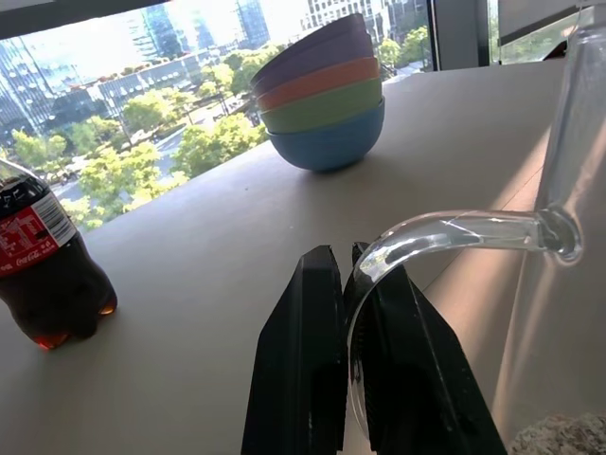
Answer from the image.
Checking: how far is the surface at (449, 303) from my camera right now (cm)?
18.3 cm

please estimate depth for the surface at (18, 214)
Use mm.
208 mm

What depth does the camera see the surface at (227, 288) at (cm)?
25.6 cm

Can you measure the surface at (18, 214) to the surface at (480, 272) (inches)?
10.1 in

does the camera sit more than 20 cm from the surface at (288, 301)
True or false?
false

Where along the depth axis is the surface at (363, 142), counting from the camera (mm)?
365 mm

